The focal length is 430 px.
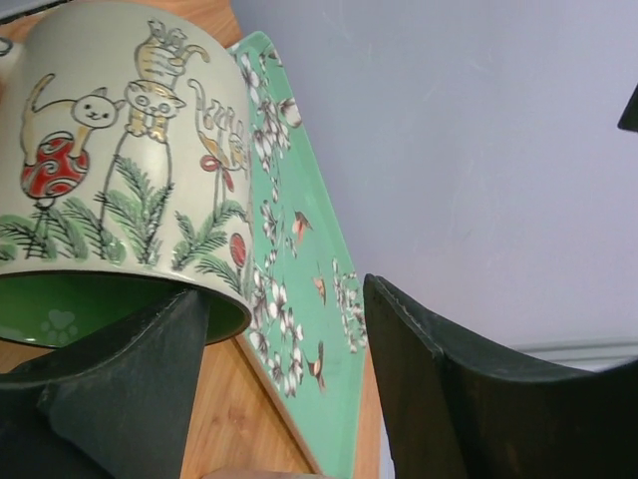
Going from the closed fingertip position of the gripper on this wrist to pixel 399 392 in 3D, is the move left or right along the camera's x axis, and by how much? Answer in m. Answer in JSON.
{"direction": "right", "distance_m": 0.036}

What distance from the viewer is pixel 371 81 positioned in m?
0.52

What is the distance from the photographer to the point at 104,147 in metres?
0.12

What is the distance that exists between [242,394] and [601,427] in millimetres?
320

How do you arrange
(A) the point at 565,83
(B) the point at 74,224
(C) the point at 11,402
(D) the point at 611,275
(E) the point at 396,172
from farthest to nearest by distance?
1. (D) the point at 611,275
2. (E) the point at 396,172
3. (A) the point at 565,83
4. (B) the point at 74,224
5. (C) the point at 11,402

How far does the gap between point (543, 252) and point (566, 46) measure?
0.29 meters

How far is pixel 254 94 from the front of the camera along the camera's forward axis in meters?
0.45

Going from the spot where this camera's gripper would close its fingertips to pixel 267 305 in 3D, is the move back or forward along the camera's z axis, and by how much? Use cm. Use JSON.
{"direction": "forward", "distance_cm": 24.2}

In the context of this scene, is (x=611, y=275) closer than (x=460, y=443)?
No

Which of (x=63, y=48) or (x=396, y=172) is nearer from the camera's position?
(x=63, y=48)

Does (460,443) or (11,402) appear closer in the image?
(11,402)

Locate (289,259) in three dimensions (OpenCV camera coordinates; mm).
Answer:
(-32, 22, 461)

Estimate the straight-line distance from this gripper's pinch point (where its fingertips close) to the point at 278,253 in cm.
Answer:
28.9

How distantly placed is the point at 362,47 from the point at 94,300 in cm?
43.4

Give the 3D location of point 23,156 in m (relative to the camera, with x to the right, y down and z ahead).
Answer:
(-0.083, -0.023, 0.114)

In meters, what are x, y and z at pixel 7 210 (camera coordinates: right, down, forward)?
(-0.082, -0.008, 0.106)

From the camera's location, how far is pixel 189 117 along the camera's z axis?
5.53 inches

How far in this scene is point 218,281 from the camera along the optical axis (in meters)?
0.13

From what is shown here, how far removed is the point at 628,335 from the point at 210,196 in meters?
0.81

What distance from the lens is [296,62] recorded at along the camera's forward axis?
51.6 centimetres

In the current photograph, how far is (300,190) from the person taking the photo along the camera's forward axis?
53.4 cm

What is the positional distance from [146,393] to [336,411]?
0.47 meters

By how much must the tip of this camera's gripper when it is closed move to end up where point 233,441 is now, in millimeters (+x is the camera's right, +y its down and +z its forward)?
(-47, 131, 163)

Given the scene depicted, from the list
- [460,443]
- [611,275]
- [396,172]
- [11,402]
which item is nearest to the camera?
[11,402]

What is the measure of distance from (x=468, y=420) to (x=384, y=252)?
0.61 metres

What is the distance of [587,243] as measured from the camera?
24.47 inches

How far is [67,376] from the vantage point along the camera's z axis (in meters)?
0.06
